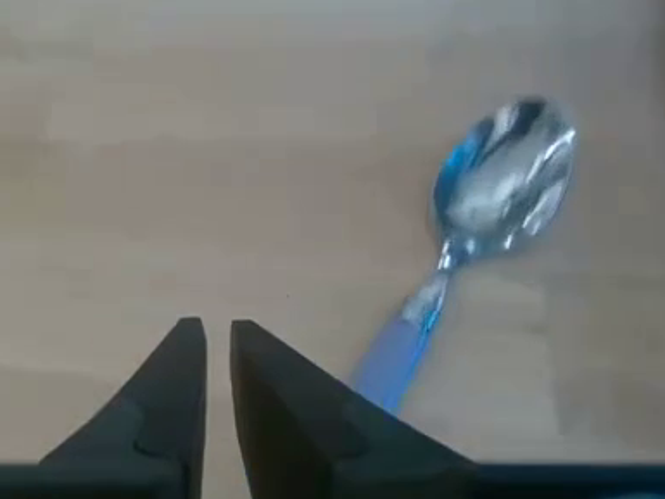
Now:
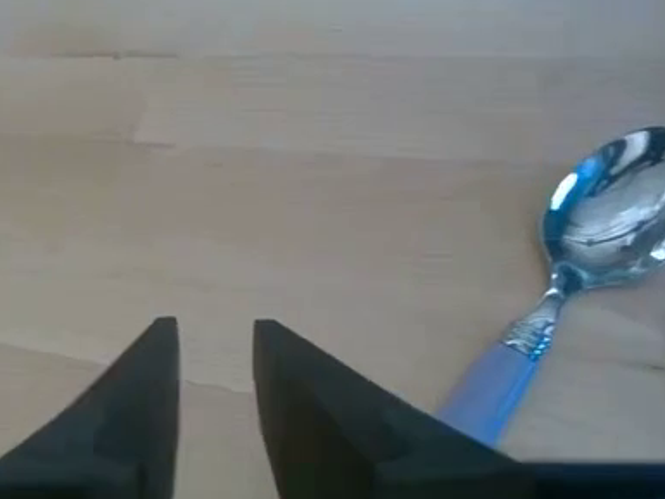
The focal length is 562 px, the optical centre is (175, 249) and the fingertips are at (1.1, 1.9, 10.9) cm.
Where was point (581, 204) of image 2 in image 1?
[463, 178]
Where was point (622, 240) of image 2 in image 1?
[500, 212]
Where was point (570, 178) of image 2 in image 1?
[454, 152]
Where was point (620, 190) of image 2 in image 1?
[496, 163]
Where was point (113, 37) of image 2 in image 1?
[12, 35]
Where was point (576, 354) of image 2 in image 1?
[464, 325]
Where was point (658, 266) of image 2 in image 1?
[533, 233]
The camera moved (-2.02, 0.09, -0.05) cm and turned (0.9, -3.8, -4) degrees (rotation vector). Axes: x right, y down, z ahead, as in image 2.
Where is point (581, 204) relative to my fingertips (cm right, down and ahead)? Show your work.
Same point in image 1: (463, 178)
Lens distortion: small
Corrected for the turn = (463, 178) rotated by (-0.9, 3.8, 4) degrees = (515, 207)
Shift in x = 515 − 581 = -66 px
Pixels from centre = 515 − 175 = 340 px
Depth = (focal length × move right − pixels from centre × move ahead) ÷ shift = (562 × (-2.02) − 340 × (-0.05)) ÷ (-66) = (-1135.24 − (-17)) ÷ (-66) = -1118.24 ÷ (-66) = 16.9 cm
Right of the camera ≈ 12.4 cm
Down from the camera ≈ -1.4 cm
Offset = (right, down, depth) − fingertips = (12.4, -1.4, 16.9) − (1.1, 1.9, 10.9) = (11.3, -3.3, 6.0) cm
If I closed now, would that point be between the fingertips? no
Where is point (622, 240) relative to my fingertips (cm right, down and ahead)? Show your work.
Same point in image 1: (500, 212)
Lens distortion: small
Corrected for the turn = (500, 212) rotated by (-0.9, 3.8, 4) degrees = (553, 245)
Shift in x = 553 − 622 = -69 px
Pixels from centre = 553 − 175 = 378 px
Depth = (focal length × move right − pixels from centre × move ahead) ÷ shift = (562 × (-2.02) − 378 × (-0.05)) ÷ (-69) = (-1135.24 − (-18.9)) ÷ (-69) = -1116.34 ÷ (-69) = 16.2 cm
Right of the camera ≈ 13.1 cm
Down from the camera ≈ -0.3 cm
Offset = (right, down, depth) − fingertips = (13.1, -0.3, 16.2) − (1.1, 1.9, 10.9) = (12.0, -2.2, 5.3) cm
If I closed now, would that point be between the fingertips? no
